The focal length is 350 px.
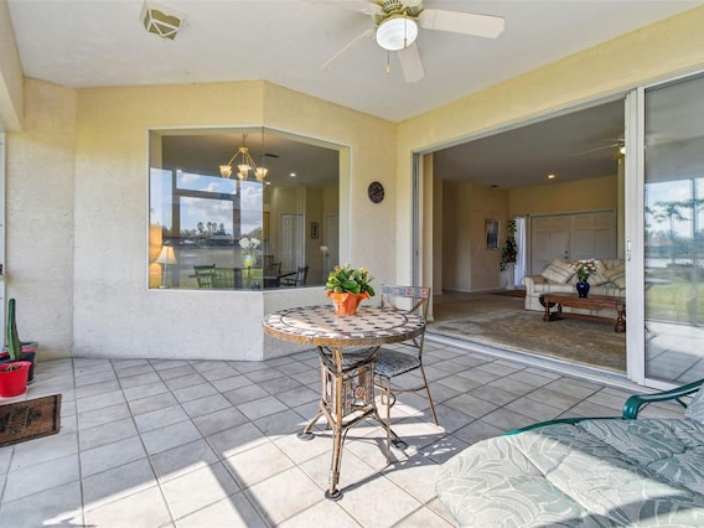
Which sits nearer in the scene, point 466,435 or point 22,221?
point 466,435

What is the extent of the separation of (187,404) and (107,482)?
88cm

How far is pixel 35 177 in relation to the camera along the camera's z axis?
344cm

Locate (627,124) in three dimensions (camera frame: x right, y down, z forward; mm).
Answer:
(2353, -1194, 3032)

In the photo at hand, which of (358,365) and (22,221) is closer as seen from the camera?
(358,365)

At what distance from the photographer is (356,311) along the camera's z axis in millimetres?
2318

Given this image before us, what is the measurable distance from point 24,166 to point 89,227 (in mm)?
812

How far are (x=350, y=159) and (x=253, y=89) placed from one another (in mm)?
1410

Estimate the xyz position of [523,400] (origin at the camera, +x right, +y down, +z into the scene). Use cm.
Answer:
(132, 106, 272)

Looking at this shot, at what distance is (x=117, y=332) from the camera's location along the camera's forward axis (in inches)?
144

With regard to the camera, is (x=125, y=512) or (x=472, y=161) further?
(x=472, y=161)

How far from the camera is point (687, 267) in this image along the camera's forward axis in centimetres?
273

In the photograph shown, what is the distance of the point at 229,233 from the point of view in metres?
3.91

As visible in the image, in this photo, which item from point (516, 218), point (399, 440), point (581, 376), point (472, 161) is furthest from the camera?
point (516, 218)

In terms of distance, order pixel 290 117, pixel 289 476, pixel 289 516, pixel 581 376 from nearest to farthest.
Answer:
pixel 289 516, pixel 289 476, pixel 581 376, pixel 290 117

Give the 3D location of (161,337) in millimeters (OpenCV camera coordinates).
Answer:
(-2059, 795, 3681)

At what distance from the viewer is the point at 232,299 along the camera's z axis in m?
3.71

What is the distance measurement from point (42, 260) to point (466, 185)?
352 inches

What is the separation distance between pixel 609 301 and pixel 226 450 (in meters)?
5.33

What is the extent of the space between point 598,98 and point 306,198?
10.7 feet

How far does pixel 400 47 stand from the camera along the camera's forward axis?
230 cm

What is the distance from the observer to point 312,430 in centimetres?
225

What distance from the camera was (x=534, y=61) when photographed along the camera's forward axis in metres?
3.36
